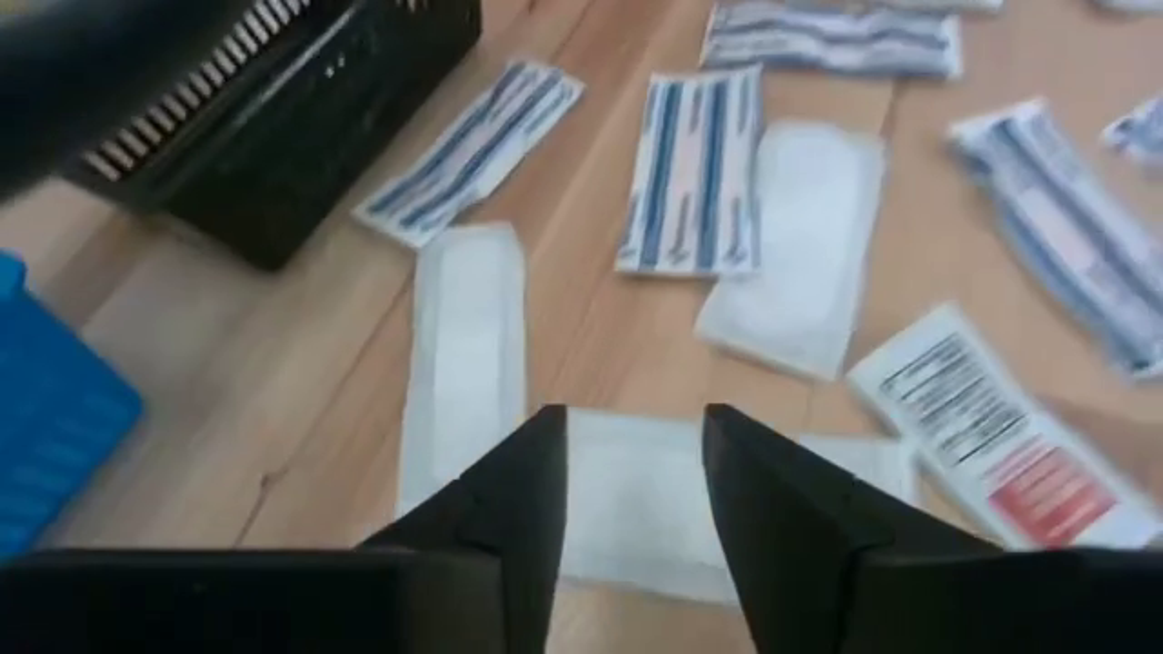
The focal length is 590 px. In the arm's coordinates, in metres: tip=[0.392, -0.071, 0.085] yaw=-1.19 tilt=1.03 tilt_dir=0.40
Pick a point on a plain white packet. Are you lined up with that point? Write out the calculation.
Plain white packet: at (635, 500)
Spot straight below the gripper: (633, 519)
Error right in the picture ~ 0.001 m
Error up in the picture ~ 0.005 m
Picture right, in the arm's axes = (cos(yaw), sin(yaw)) = (cos(-1.19), sin(-1.19)) = (0.372, -0.928)
Picture up, in the arm's axes = (-sin(yaw), cos(yaw)) = (0.928, 0.372)
Move = error right * picture right + error up * picture up = 0.001 * (0.372, -0.928) + 0.005 * (0.928, 0.372) = (0.005, 0.001) m
New position = tip + move = (0.392, -0.071) + (0.005, 0.001) = (0.397, -0.070) m
Distance to move = sqrt(0.005**2 + 0.001**2) = 0.005 m
Lined up (within 0.02 m)? 0.005 < 0.02, so yes
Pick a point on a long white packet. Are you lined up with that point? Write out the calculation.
Long white packet: at (462, 355)
Spot straight below the gripper: (633, 519)
Error right in the picture ~ -0.048 m
Error up in the picture ~ 0.048 m
Picture right, in the arm's axes = (cos(yaw), sin(yaw)) = (cos(-1.19), sin(-1.19)) = (0.372, -0.928)
Picture up, in the arm's axes = (-sin(yaw), cos(yaw)) = (0.928, 0.372)
Move = error right * picture right + error up * picture up = -0.048 * (0.372, -0.928) + 0.048 * (0.928, 0.372) = (0.027, 0.062) m
New position = tip + move = (0.392, -0.071) + (0.027, 0.062) = (0.419, -0.009) m
Distance to move = sqrt(0.027**2 + 0.062**2) = 0.068 m
Lined up (within 0.02 m)? 0.068 >= 0.02, so no
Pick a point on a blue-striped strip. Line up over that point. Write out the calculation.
Blue-striped strip: at (477, 149)
Spot straight below the gripper: (633, 519)
Error right in the picture ~ -0.050 m
Error up in the picture ~ 0.130 m
Picture right, in the arm's axes = (cos(yaw), sin(yaw)) = (cos(-1.19), sin(-1.19)) = (0.372, -0.928)
Picture up, in the arm's axes = (-sin(yaw), cos(yaw)) = (0.928, 0.372)
Move = error right * picture right + error up * picture up = -0.050 * (0.372, -0.928) + 0.130 * (0.928, 0.372) = (0.102, 0.095) m
New position = tip + move = (0.392, -0.071) + (0.102, 0.095) = (0.494, 0.024) m
Distance to move = sqrt(0.102**2 + 0.095**2) = 0.139 m
Lined up to begin with (within 0.02 m)? 0.139 >= 0.02, so no
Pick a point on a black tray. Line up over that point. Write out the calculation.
Black tray: at (291, 109)
Spot straight below the gripper: (633, 519)
Error right in the picture ~ -0.095 m
Error up in the picture ~ 0.103 m
Picture right, in the arm's axes = (cos(yaw), sin(yaw)) = (cos(-1.19), sin(-1.19)) = (0.372, -0.928)
Picture up, in the arm's axes = (-sin(yaw), cos(yaw)) = (0.928, 0.372)
Move = error right * picture right + error up * picture up = -0.095 * (0.372, -0.928) + 0.103 * (0.928, 0.372) = (0.060, 0.126) m
New position = tip + move = (0.392, -0.071) + (0.060, 0.126) = (0.452, 0.055) m
Distance to move = sqrt(0.060**2 + 0.126**2) = 0.140 m
Lined up to begin with (within 0.02 m)? 0.140 >= 0.02, so no
